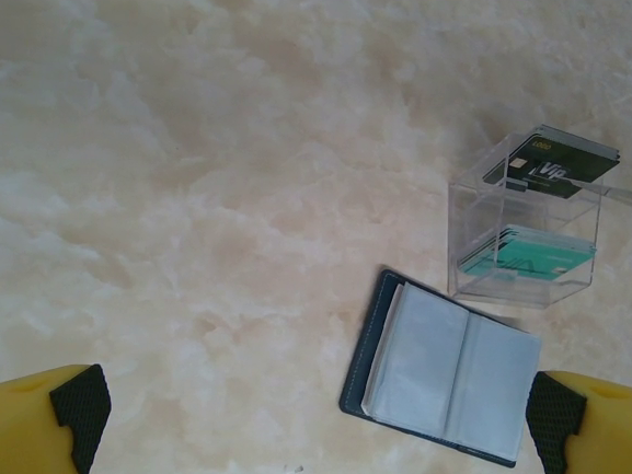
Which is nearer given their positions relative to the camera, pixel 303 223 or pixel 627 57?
pixel 303 223

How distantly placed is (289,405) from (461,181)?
227 millimetres

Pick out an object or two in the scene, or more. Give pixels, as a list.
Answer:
- clear plastic box (470, 212)

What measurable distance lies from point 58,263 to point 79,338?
4.4 centimetres

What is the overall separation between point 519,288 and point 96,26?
0.37 meters

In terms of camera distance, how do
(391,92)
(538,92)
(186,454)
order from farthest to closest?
1. (538,92)
2. (391,92)
3. (186,454)

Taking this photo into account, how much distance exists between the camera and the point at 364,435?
11.63 inches

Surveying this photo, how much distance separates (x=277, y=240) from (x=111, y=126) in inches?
5.02

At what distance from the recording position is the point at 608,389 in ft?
0.27

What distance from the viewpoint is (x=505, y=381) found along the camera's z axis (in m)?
0.33

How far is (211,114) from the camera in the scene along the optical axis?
11.53 inches

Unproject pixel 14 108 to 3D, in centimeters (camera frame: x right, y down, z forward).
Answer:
(-17.6, -7.5, 24.7)

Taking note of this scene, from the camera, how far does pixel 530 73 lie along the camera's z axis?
425 millimetres

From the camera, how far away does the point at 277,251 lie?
0.29m

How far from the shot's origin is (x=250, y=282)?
0.28 meters

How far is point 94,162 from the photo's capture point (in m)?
0.26

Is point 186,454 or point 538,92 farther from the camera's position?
point 538,92

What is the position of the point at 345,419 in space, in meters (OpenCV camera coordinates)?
(0.020, 0.124, 0.292)
